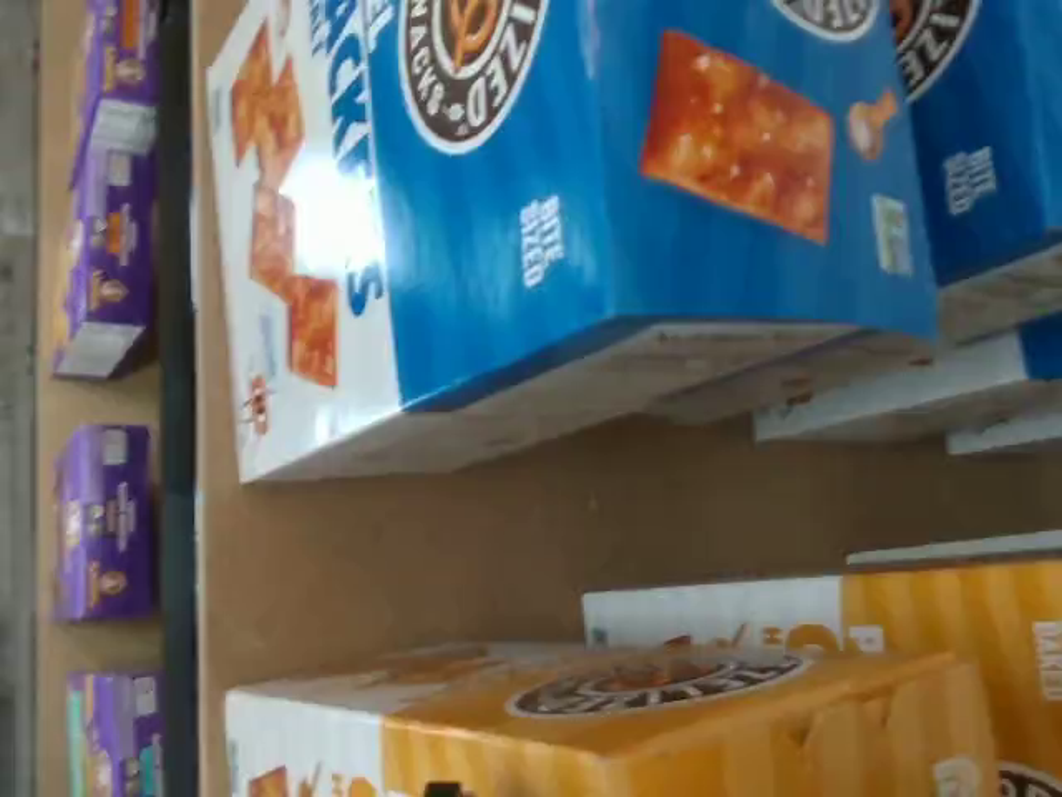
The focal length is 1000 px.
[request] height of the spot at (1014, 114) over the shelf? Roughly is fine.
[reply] 21 cm
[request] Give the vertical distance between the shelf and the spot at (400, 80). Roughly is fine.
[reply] 15 cm
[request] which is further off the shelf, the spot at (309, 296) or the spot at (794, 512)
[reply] the spot at (309, 296)
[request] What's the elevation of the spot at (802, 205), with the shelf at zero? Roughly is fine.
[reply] 22 cm
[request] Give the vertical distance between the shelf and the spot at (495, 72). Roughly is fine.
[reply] 18 cm
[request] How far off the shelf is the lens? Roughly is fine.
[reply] 32 cm
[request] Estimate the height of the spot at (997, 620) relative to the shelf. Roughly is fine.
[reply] 18 cm
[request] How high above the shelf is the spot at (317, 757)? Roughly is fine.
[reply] 9 cm
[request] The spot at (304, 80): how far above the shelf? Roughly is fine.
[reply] 10 cm
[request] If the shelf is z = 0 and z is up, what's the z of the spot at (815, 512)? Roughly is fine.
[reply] 0 cm
